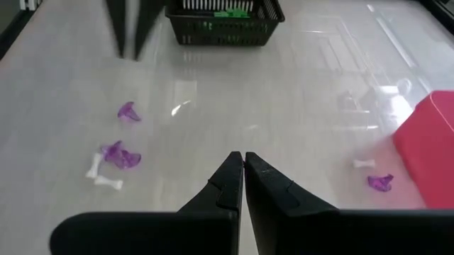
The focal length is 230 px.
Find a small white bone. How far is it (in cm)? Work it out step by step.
Pixel: (92, 173)
Opposite edges: (90, 177), (100, 153)
Span in pixels = √((100 − 90)² + (177 − 153)²) = 26 px
Physical span ≈ 2.4 cm
Depth = focal length × physical span / span in pixels = 230 × 2.4 / 26 = 21.2 cm
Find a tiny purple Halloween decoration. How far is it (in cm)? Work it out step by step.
Pixel: (379, 183)
Opposite edges: (368, 183), (389, 183)
Span in pixels = 389 − 368 = 21 px
Physical span ≈ 2.1 cm
Depth = focal length × physical span / span in pixels = 230 × 2.1 / 21 = 23.0 cm
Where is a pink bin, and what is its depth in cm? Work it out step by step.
Pixel: (423, 137)
Opposite edges: (423, 100), (423, 197)
Span in pixels = 197 − 100 = 97 px
Physical span ≈ 10.0 cm
Depth = focal length × physical span / span in pixels = 230 × 10.0 / 97 = 23.7 cm
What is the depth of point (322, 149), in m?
0.257
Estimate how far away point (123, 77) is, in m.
0.289
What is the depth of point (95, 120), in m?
0.249
